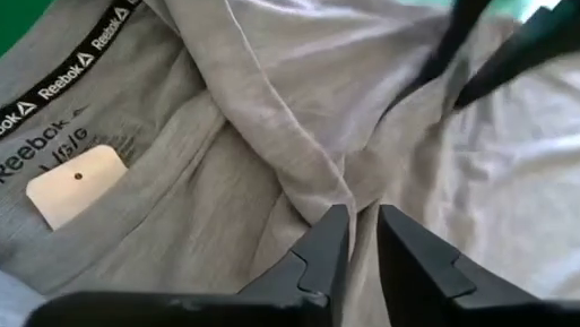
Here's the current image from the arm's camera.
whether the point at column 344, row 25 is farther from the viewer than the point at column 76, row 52 yes
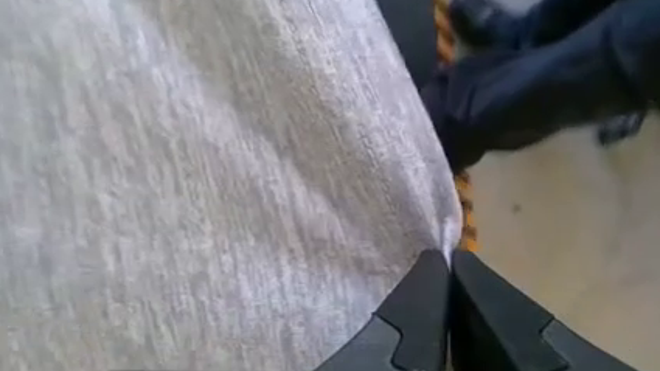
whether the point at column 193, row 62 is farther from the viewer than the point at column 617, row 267 no
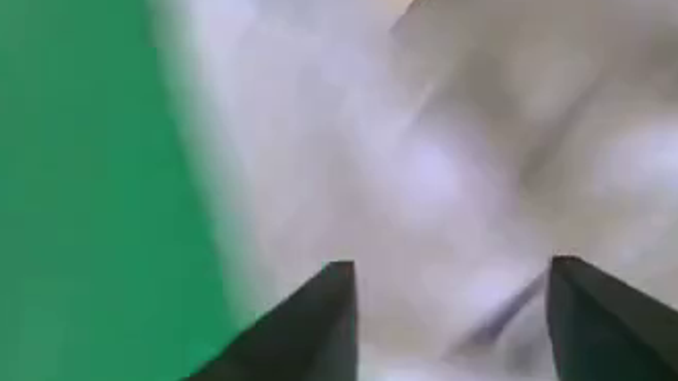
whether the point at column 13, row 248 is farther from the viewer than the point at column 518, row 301 yes
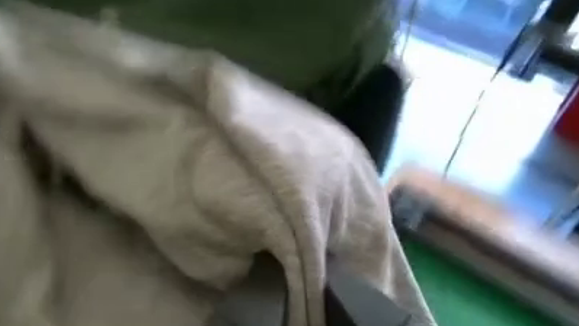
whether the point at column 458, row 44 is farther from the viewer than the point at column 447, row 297 yes
